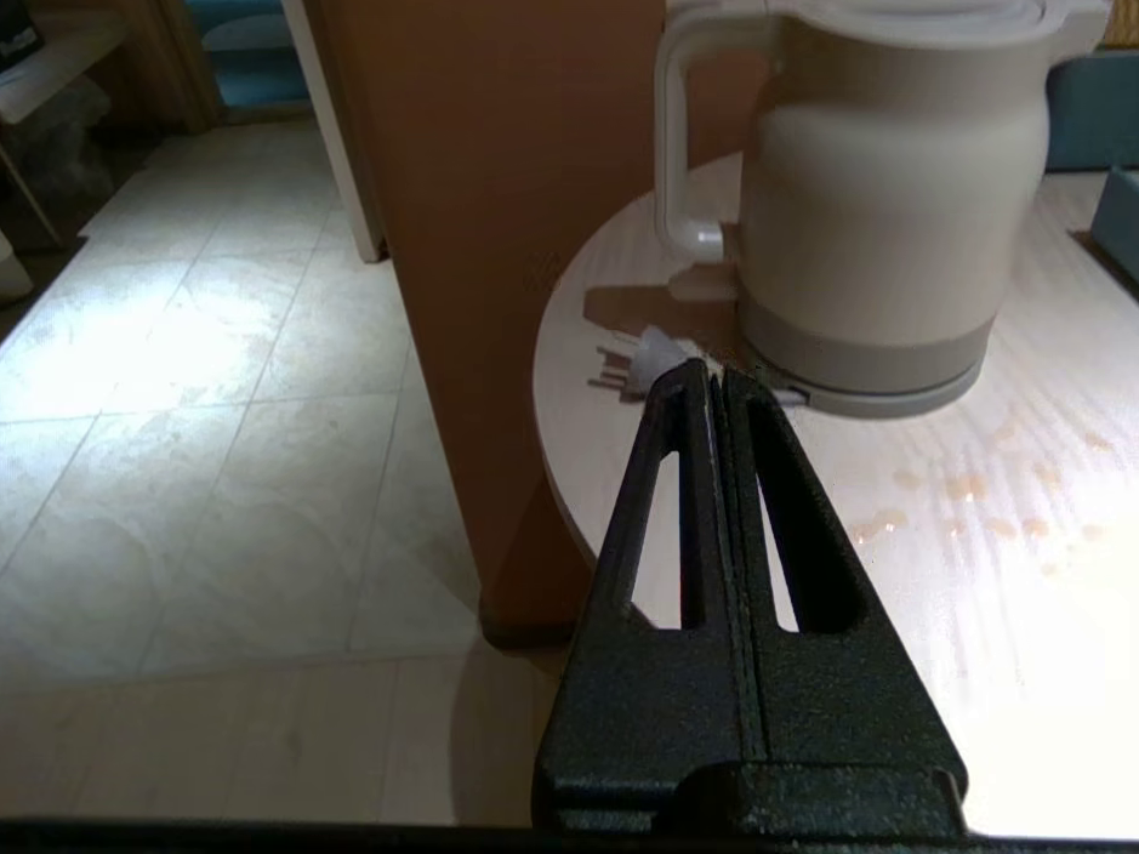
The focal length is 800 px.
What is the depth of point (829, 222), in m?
0.375
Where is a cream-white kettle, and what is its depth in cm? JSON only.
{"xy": [900, 124], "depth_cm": 34.1}
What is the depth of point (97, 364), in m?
1.750
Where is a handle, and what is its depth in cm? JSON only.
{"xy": [717, 21], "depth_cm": 36.0}
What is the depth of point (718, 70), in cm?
67.8
